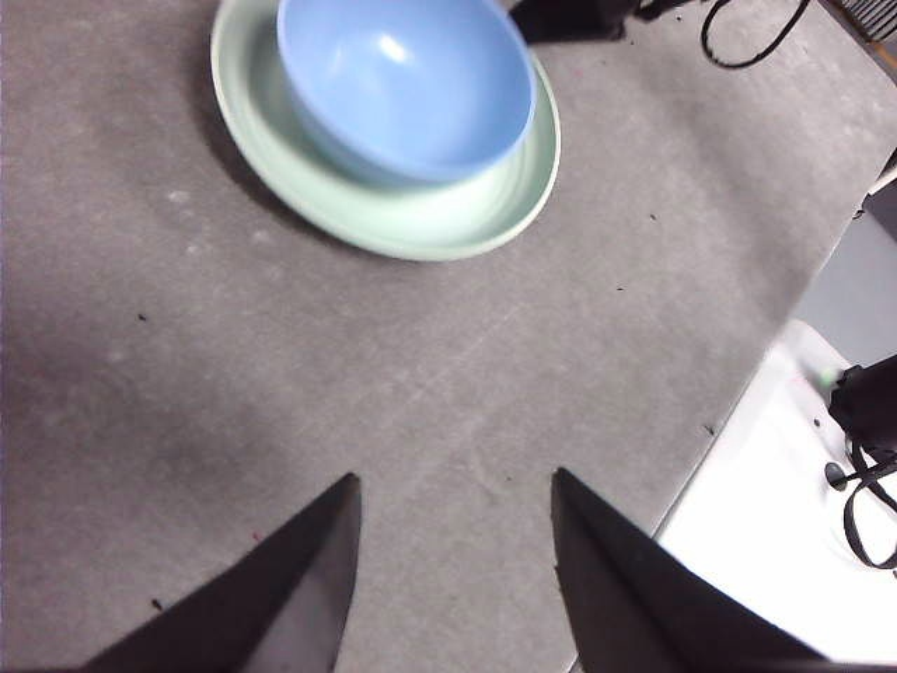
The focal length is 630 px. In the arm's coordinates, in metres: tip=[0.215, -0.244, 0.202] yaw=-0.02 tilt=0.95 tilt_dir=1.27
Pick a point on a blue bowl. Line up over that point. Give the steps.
Blue bowl: pixel (415, 90)
Where the gripper would land: (306, 615)
Gap right in the image ≈ 0.026 m
Gap up in the image ≈ 0.305 m
Image right, in the arm's axes = (cos(yaw), sin(yaw)) = (cos(-0.02), sin(-0.02)) = (1.000, -0.020)
Image up, in the arm's axes = (-sin(yaw), cos(yaw)) = (0.020, 1.000)
Move = gap right × image right + gap up × image up = 0.026 × (1.000, -0.020) + 0.305 × (0.020, 1.000) = (0.032, 0.304) m
Goal = tip + move = (0.215, -0.244) + (0.032, 0.304) = (0.247, 0.060) m
Length of the move = √(0.032² + 0.304²) = 0.306 m
Lined up before moving (within 0.02 m)? 0.306 ≥ 0.02, so no
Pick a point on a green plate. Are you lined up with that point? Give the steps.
Green plate: pixel (466, 218)
Where the gripper would land: (306, 615)
Gap right in the image ≈ 0.066 m
Gap up in the image ≈ 0.226 m
Image right, in the arm's axes = (cos(yaw), sin(yaw)) = (cos(-0.02), sin(-0.02)) = (1.000, -0.020)
Image up, in the arm's axes = (-sin(yaw), cos(yaw)) = (0.020, 1.000)
Move = gap right × image right + gap up × image up = 0.066 × (1.000, -0.020) + 0.226 × (0.020, 1.000) = (0.071, 0.225) m
Goal = tip + move = (0.215, -0.244) + (0.071, 0.225) = (0.286, -0.019) m
Length of the move = √(0.071² + 0.225²) = 0.236 m
Lined up (within 0.02 m)? 0.236 ≥ 0.02, so no
